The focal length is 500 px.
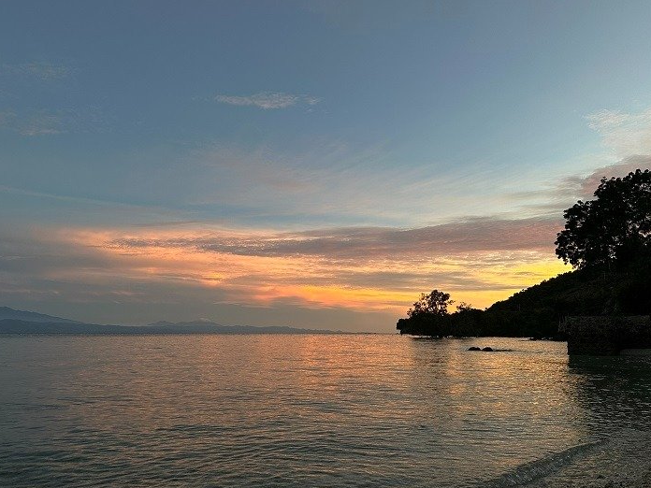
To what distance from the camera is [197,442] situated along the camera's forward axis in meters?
21.8

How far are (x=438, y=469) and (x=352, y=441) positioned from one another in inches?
211

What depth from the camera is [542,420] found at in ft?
86.9

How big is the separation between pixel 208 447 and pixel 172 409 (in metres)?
11.4

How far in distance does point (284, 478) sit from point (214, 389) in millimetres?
27894

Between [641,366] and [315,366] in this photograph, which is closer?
[641,366]

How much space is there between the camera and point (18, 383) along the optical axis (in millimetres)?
46899

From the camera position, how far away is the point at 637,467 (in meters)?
16.5

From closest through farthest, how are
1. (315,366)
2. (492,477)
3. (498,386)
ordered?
(492,477)
(498,386)
(315,366)

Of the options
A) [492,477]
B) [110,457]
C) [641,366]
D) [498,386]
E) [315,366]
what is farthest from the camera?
[315,366]

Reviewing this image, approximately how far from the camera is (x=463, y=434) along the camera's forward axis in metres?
23.0

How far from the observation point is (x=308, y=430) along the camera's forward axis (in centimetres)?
2436

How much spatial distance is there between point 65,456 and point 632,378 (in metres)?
46.3

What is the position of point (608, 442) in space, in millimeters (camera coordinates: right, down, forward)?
(11695, 8243, 20586)

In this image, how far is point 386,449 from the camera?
20162 mm

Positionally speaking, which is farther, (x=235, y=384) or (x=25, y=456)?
(x=235, y=384)

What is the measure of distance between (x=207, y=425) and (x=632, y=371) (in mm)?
45645

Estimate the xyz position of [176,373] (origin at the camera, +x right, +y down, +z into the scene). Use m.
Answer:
(-17.68, 15.43, 59.12)

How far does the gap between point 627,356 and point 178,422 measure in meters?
69.7

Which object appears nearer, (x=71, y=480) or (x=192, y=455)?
(x=71, y=480)

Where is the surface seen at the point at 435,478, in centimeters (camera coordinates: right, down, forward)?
(356, 762, 1614)

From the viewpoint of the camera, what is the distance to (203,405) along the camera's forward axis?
109 feet

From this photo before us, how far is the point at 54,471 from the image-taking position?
17.4 metres
